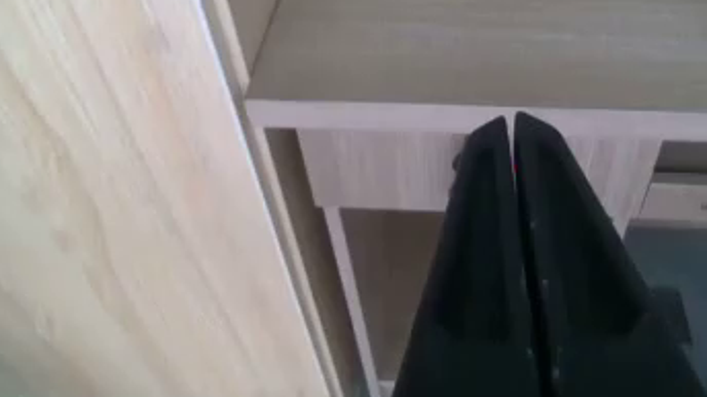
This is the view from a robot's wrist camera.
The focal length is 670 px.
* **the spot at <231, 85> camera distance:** 48 cm.
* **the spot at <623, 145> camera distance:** 50 cm.
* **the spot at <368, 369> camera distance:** 91 cm.
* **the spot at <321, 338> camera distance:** 78 cm.
